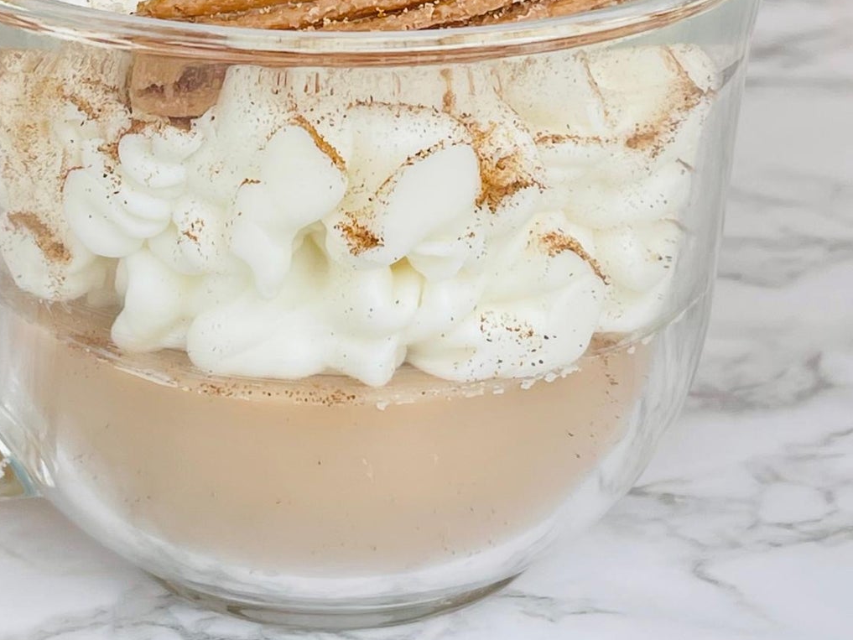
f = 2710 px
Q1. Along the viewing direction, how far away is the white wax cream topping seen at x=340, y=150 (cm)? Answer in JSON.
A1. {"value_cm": 31.0}

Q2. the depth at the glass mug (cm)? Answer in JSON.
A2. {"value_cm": 31.7}

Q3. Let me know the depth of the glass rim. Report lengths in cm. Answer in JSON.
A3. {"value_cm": 30.2}

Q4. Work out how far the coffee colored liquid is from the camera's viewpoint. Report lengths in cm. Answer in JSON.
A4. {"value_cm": 32.8}

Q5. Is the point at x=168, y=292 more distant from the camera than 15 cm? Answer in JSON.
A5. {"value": true}

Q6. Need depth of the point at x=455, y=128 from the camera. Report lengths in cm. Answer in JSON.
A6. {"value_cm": 31.0}

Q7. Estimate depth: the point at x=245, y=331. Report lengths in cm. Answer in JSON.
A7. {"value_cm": 31.7}

